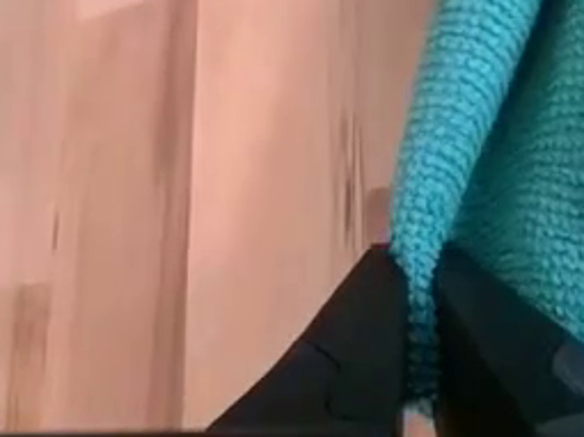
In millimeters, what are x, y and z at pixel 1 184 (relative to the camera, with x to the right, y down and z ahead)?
(-78, -10, 205)

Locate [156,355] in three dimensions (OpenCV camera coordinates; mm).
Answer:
(-29, 29, 165)

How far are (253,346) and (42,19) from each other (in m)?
0.116

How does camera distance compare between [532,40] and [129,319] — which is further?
[129,319]

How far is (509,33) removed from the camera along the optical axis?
0.102 m

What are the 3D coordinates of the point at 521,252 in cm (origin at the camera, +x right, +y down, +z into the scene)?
(3.1, 0.5, 9.9)

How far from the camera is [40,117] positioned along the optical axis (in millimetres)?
200

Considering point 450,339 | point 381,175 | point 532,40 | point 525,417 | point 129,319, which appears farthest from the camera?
point 129,319

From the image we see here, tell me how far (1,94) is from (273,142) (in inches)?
3.86

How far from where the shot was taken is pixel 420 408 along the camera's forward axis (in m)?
0.098

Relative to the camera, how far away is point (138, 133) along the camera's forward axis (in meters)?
0.179

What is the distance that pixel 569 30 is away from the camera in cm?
10.1

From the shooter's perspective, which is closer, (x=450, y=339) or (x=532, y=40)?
(x=450, y=339)

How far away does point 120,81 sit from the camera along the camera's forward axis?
0.607 feet

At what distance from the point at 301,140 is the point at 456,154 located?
0.183 ft

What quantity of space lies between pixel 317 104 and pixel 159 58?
0.049m

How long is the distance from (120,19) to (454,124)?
11.6cm

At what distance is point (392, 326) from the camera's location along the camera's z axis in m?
0.079

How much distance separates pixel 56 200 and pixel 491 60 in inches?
5.00

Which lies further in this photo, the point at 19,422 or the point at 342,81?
the point at 19,422

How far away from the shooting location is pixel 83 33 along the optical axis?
196 millimetres

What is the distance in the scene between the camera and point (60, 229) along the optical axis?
0.620 feet

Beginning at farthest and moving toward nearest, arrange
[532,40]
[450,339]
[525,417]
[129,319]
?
[129,319]
[532,40]
[450,339]
[525,417]
